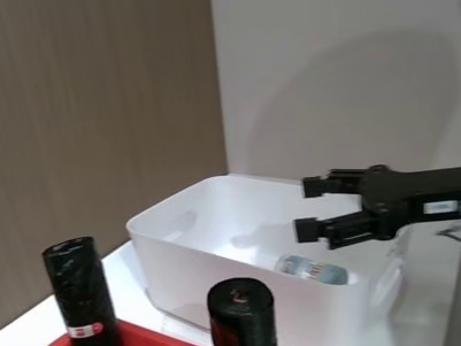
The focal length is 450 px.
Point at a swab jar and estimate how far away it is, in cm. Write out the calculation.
Location: (313, 268)
Endpoints: (277, 261), (347, 279)
Span in pixels = sqrt((347 - 277)^2 + (279 - 261)^2) = 72 px
True span: about 10.1 cm
Depth = focal length * true span / span in pixels = 450 * 10.1 / 72 = 63.1 cm
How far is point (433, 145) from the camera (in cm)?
78.1
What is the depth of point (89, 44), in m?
0.625
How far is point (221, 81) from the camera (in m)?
0.919
